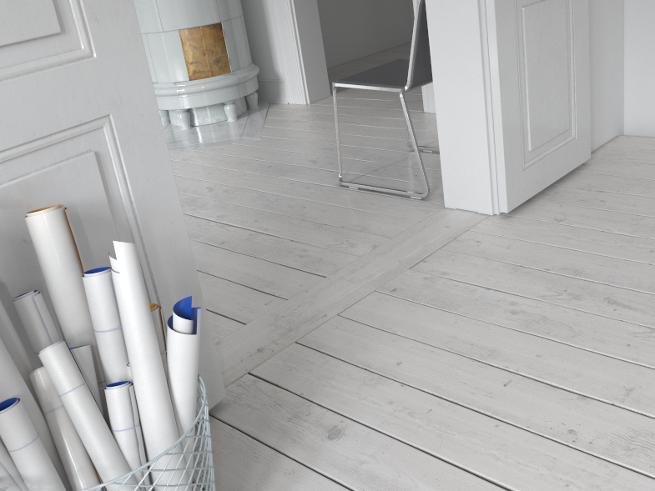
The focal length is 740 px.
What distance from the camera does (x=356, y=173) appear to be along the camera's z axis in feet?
11.2

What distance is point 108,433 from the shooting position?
1245 mm

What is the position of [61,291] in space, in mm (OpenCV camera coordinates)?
(-467, 80, 1310)

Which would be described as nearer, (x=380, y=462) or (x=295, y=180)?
(x=380, y=462)

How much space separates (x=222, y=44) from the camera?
463cm

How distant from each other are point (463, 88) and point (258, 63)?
2.85 meters

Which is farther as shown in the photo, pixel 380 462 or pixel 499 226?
pixel 499 226

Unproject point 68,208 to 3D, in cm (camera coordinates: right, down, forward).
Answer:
(-49, -7, 141)

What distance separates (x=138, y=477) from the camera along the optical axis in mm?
1263

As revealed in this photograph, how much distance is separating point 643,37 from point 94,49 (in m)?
2.61

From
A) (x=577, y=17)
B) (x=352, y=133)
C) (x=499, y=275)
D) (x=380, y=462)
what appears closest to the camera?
(x=380, y=462)

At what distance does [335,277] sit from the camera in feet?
7.97

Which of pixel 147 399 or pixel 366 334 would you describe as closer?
pixel 147 399

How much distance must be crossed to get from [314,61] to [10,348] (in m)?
3.99

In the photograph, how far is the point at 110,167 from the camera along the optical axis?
1488 mm

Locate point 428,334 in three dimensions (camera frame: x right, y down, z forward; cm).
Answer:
(28, 24, 202)

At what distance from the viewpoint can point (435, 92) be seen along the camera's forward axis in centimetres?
268

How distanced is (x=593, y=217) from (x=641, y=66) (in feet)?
3.57

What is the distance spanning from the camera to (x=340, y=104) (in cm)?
484

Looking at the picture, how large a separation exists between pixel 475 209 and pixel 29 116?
1.80 m

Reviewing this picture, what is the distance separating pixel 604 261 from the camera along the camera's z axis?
2.25 m

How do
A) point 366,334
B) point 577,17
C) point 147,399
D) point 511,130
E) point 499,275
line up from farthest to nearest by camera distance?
point 577,17, point 511,130, point 499,275, point 366,334, point 147,399

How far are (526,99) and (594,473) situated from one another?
5.05ft
